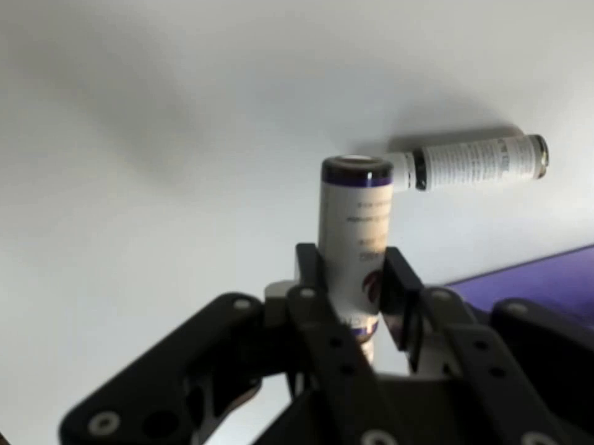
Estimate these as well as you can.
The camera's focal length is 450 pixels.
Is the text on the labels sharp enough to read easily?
No, the image is too soft and low in resolution for the label text to be read easily.
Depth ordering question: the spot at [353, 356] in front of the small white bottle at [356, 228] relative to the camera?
Yes.
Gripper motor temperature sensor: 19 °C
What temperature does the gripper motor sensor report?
19 °C
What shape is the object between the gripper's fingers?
A narrow cylinder
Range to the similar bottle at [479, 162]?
Around 0.236 metres.
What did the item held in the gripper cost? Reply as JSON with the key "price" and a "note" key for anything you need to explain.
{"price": null, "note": "The price can't be told from this photo."}
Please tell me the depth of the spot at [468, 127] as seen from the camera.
Around 0.250 metres.
